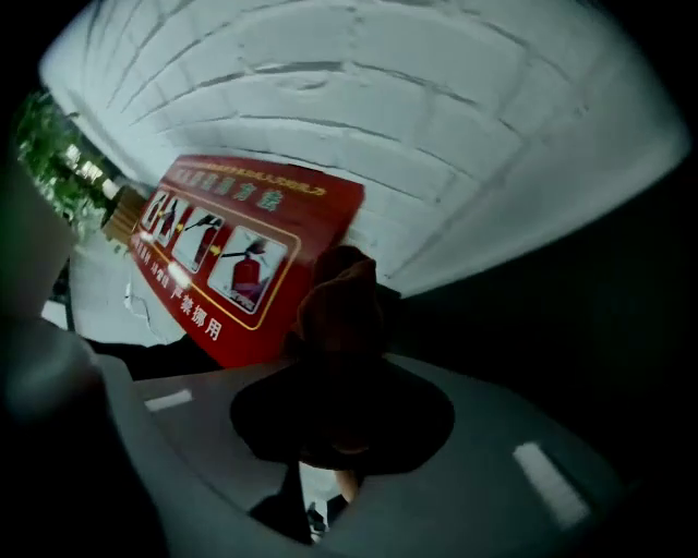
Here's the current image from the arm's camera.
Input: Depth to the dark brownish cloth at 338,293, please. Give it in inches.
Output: approx. 4.2 inches
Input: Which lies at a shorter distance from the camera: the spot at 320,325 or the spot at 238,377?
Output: the spot at 238,377
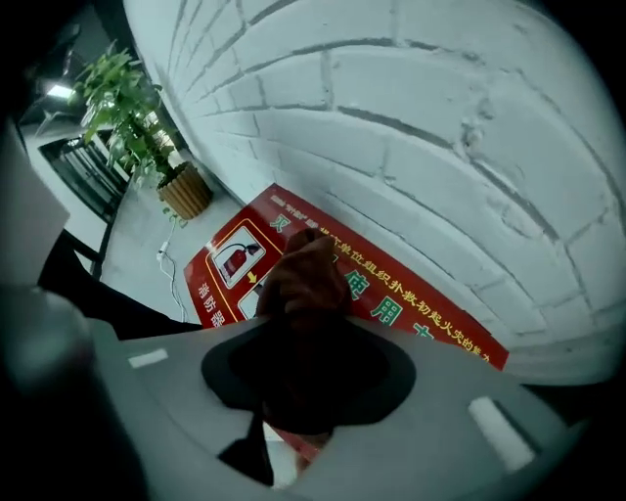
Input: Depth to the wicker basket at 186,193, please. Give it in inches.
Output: approx. 35.2 inches
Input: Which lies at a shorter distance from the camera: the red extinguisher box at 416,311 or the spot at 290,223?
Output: the red extinguisher box at 416,311
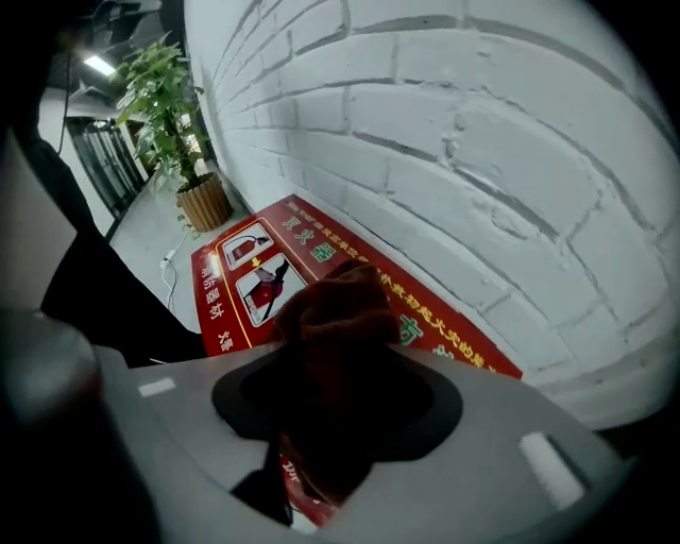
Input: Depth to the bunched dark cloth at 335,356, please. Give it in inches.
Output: approx. 3.5 inches
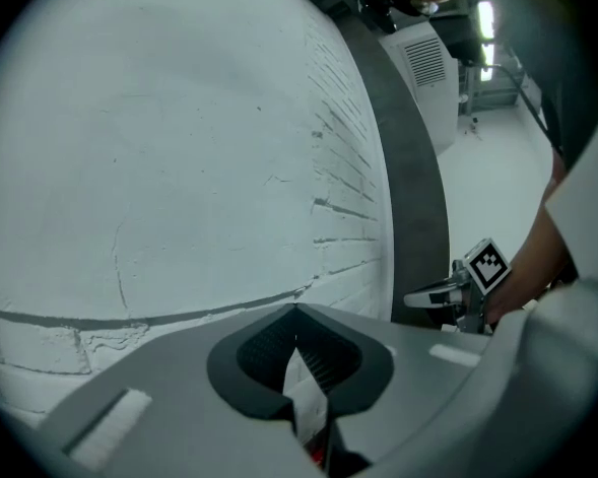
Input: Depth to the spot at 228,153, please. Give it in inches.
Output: approx. 5.5 inches
